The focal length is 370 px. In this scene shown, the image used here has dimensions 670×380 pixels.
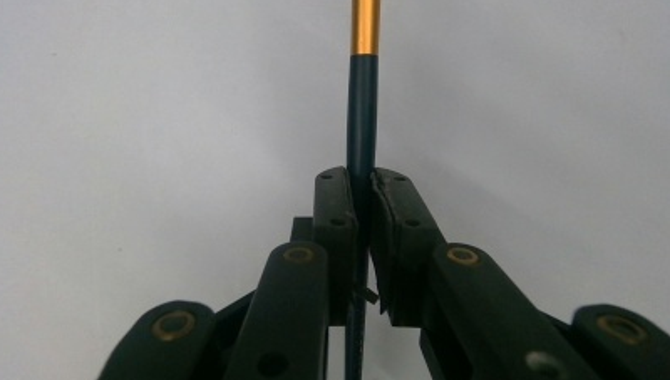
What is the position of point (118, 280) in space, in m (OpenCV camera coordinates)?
(-0.093, 0.039, 0.154)

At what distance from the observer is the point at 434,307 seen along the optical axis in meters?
0.07

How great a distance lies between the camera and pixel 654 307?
13.9 cm

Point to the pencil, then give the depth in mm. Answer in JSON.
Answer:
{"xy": [364, 99], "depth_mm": 91}

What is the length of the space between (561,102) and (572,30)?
0.094ft

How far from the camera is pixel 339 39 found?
14.9 centimetres

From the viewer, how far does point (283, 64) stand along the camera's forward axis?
0.15m

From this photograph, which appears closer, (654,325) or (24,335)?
(654,325)

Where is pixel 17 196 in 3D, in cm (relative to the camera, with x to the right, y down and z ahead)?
(-14.1, 0.3, 15.9)

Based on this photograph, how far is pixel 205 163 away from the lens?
15.2 centimetres

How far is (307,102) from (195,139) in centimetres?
5.0

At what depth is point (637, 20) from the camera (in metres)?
0.14

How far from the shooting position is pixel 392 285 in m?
0.08

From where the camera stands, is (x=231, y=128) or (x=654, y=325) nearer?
(x=654, y=325)

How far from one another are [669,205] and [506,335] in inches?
5.30

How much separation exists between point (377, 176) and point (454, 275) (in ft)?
0.13

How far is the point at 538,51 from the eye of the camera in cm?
14.3
